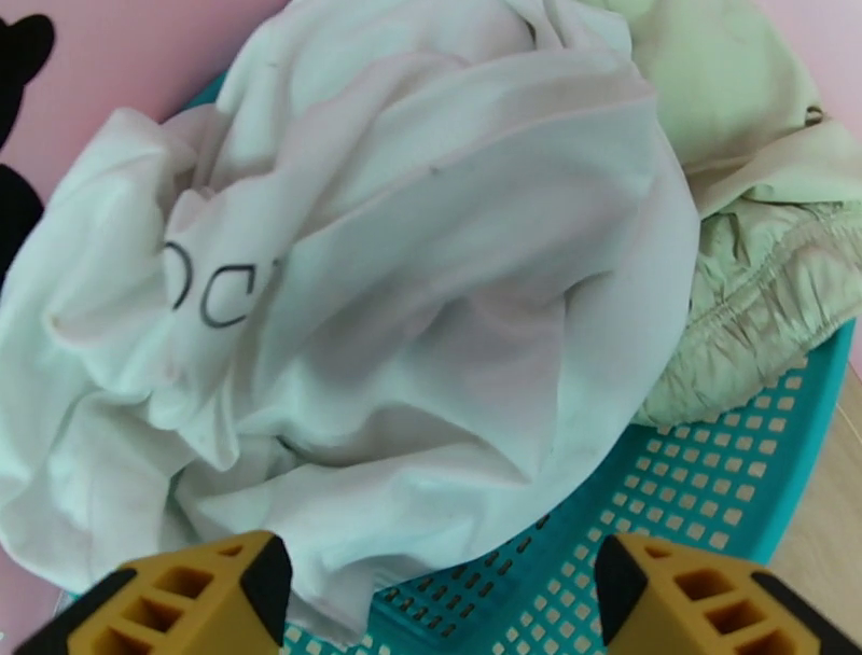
From the end effector fingertips to the cloth located at 324,310 it is 3 inches.
The teal basket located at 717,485 lies roughly 5 inches from the fingertips.
